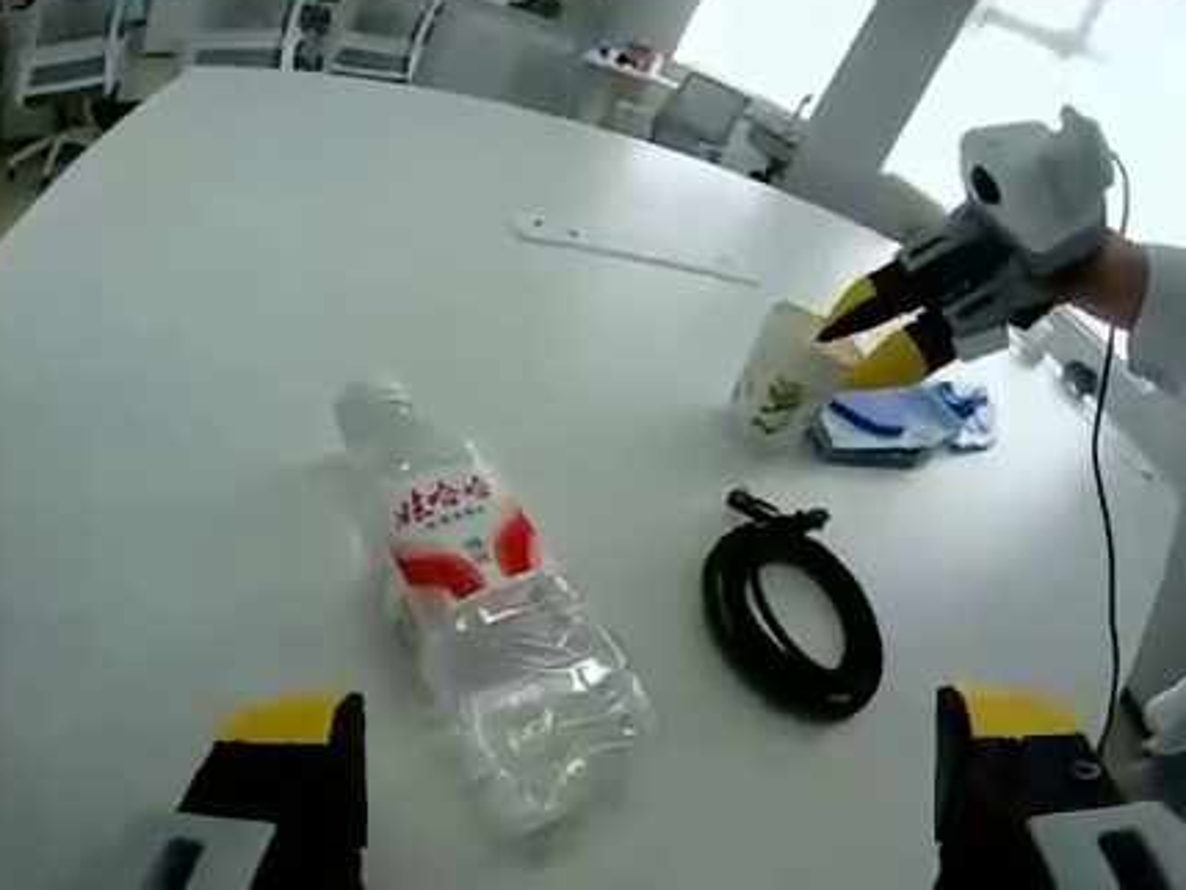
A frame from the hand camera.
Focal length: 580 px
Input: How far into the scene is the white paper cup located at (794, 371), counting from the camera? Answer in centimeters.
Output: I'd estimate 33.9cm.
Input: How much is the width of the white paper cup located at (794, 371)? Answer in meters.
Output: Approximately 0.055m.
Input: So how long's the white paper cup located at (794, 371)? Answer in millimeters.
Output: 81mm end to end.
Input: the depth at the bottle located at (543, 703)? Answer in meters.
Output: Close to 0.154m.
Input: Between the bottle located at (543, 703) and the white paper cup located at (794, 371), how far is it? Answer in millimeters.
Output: Straight line: 248mm.
